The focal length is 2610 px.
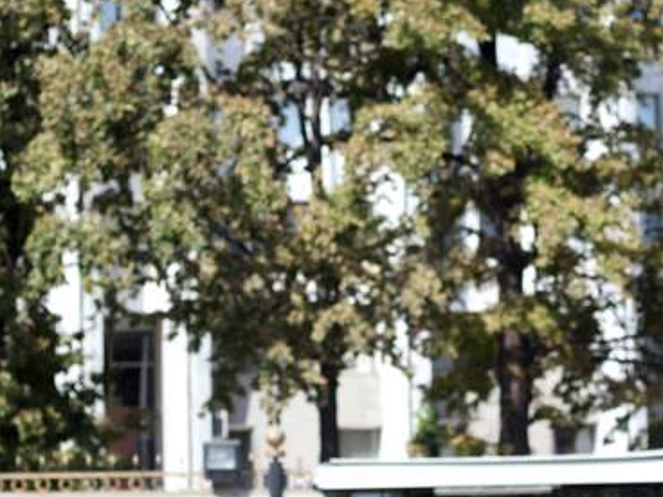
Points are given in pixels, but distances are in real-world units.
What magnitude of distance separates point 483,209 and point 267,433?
7.88 m

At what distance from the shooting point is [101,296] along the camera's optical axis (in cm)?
3344

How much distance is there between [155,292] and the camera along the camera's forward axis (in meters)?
48.1

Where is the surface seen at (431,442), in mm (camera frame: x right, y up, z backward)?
(1425, -2761, -37072)

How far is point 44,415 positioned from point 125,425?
2.42m

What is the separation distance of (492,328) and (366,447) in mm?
22926

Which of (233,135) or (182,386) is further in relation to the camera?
(182,386)

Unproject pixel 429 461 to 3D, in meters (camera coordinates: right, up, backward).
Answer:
(0.93, -2.02, -24.64)

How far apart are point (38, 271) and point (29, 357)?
2436 millimetres

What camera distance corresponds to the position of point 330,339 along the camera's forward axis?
31.3 m

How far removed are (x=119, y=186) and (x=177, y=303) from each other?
1637 millimetres

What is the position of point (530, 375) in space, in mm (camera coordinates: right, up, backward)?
(2537, -1618, -33127)

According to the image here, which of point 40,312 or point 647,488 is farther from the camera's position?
point 40,312

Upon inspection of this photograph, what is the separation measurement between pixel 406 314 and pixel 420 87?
108 inches

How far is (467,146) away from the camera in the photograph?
3118 cm

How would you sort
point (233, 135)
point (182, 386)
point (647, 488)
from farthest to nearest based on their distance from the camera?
point (182, 386)
point (233, 135)
point (647, 488)

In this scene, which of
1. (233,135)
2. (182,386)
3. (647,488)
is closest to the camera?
(647,488)

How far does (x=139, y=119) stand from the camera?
30.5m

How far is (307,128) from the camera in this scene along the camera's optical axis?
33.2 meters

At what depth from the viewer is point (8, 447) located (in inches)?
1285

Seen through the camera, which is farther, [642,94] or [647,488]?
[642,94]

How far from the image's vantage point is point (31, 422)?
32142mm

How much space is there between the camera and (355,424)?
2087 inches
